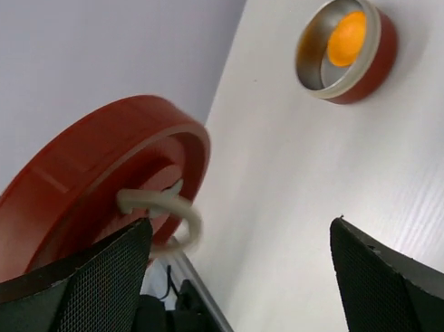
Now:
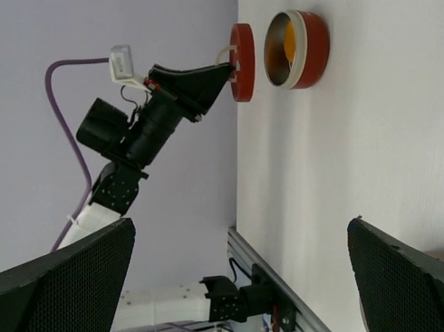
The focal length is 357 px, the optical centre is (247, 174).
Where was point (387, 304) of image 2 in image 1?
on the gripper
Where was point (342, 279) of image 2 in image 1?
out of view
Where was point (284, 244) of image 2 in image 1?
[238, 275]
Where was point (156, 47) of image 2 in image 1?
out of view
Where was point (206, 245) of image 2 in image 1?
hidden
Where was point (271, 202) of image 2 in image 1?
[234, 218]
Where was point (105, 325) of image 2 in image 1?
on the gripper
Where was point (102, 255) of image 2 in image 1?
on the gripper
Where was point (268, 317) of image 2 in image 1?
out of view
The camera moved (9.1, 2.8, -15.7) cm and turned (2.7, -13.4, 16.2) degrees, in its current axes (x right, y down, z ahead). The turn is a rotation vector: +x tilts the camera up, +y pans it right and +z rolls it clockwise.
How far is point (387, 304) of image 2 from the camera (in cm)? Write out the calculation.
Same point in image 1: it moves with the camera, so can't triangulate
Estimated depth ≈ 10.7 cm
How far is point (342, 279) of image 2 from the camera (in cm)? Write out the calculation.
Same point in image 1: out of view, so can't triangulate
Estimated depth ≈ 51.9 cm
